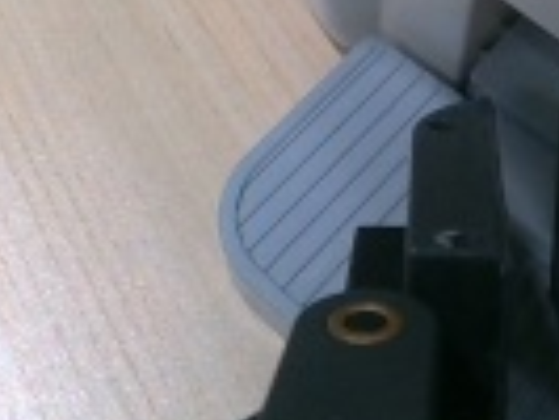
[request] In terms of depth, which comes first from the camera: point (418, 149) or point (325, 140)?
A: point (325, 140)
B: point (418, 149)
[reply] B
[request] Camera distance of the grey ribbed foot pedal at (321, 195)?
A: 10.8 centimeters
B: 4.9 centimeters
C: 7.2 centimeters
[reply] A
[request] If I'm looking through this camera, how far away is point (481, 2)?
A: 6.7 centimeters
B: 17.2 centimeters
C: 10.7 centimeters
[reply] C
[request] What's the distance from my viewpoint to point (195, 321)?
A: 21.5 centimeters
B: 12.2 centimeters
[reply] B
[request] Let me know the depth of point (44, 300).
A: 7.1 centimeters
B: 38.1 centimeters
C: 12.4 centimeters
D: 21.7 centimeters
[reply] C
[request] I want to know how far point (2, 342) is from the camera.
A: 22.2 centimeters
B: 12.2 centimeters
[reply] B
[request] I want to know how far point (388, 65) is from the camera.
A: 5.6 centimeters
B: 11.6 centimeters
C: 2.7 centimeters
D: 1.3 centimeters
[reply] B
